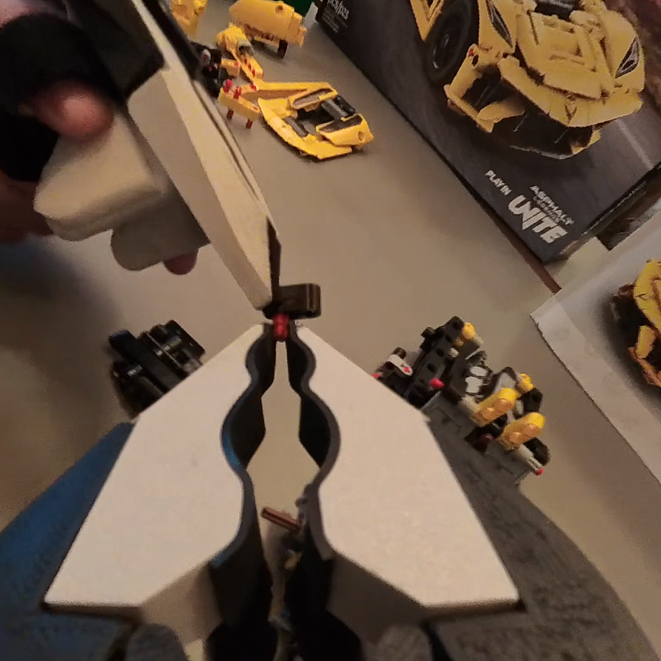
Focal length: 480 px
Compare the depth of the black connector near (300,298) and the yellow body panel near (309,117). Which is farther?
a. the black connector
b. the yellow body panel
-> b
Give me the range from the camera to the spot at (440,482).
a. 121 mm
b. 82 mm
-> b
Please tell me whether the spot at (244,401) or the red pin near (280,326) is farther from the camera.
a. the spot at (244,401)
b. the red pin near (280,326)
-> b
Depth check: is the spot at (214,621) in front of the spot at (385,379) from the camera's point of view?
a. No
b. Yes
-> b
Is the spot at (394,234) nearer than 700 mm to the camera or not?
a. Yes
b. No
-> a
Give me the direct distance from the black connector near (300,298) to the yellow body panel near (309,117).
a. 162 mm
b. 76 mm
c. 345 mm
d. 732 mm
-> c
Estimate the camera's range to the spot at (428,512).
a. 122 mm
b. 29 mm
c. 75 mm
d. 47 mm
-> c
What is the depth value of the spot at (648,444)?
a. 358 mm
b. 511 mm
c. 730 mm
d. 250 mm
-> a
